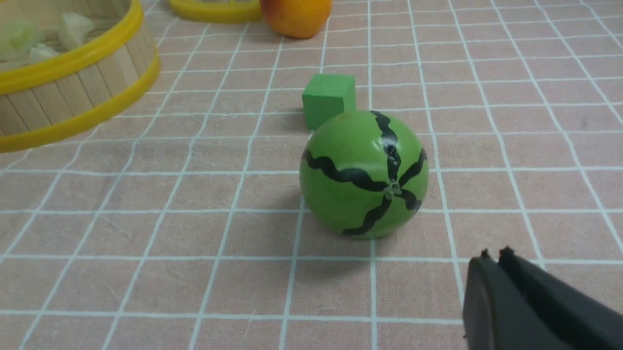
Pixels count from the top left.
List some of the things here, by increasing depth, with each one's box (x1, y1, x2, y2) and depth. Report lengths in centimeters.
1. green toy watermelon: [300, 111, 429, 239], 22.4 cm
2. green block: [302, 73, 357, 130], 33.5 cm
3. yellow rimmed basket: [0, 0, 160, 153], 36.6 cm

